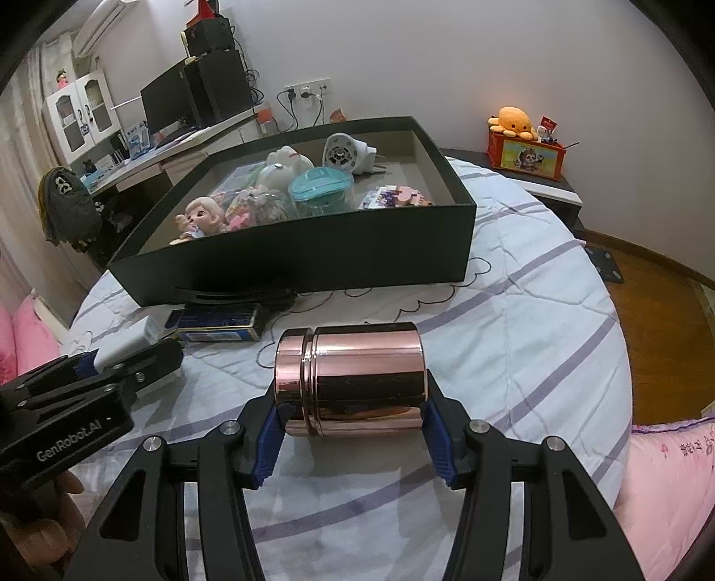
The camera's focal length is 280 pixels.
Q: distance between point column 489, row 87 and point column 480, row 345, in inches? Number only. 51.6
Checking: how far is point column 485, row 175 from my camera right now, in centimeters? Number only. 25.3
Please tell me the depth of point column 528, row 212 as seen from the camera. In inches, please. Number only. 8.0
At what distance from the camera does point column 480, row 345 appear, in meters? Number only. 0.135
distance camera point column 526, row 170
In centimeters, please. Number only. 88.0
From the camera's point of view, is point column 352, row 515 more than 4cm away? Yep
